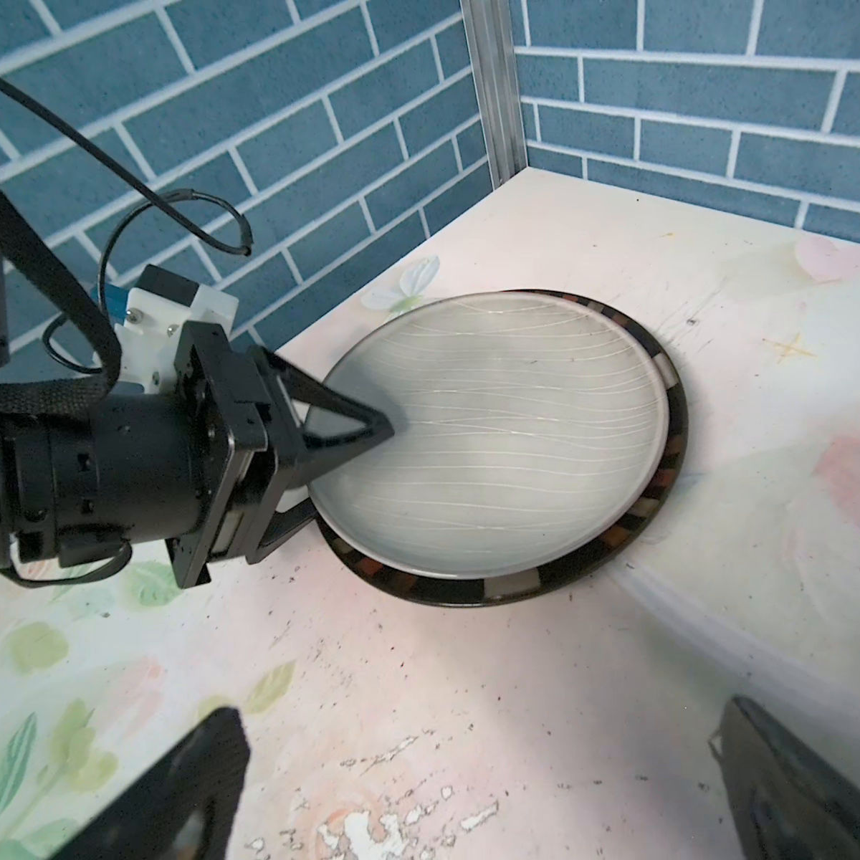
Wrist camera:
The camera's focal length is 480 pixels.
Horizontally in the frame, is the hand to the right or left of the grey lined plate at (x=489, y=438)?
Left.
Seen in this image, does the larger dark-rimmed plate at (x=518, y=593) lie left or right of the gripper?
Right.
